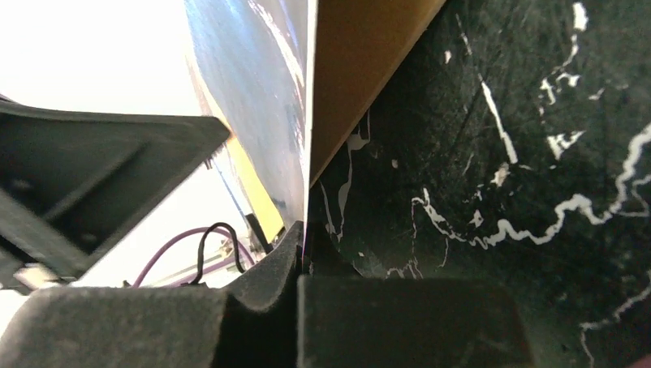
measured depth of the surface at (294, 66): 144 millimeters
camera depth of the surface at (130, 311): 32 millimeters
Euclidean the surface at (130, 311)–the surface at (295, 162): 158 millimeters
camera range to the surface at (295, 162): 188 millimeters
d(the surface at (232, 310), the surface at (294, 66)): 122 millimeters
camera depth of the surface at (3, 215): 122 millimeters
